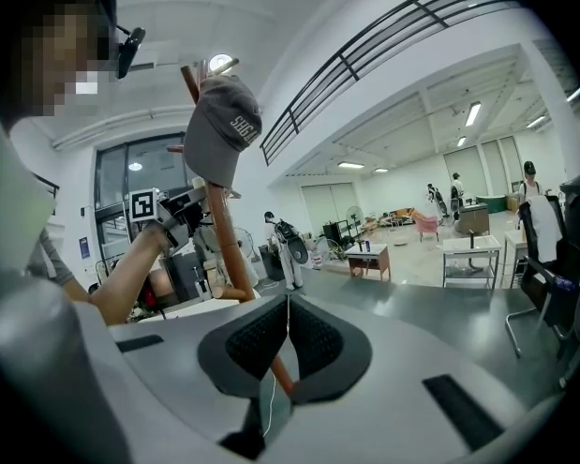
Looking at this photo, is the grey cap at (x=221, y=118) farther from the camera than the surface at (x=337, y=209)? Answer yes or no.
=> no
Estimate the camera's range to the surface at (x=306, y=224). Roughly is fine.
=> 458 centimetres
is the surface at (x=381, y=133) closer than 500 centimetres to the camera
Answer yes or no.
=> yes
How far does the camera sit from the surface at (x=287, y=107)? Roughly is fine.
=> 249 centimetres
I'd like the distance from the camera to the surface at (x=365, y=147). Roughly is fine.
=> 297 centimetres
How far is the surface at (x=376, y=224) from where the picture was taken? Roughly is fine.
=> 647 centimetres
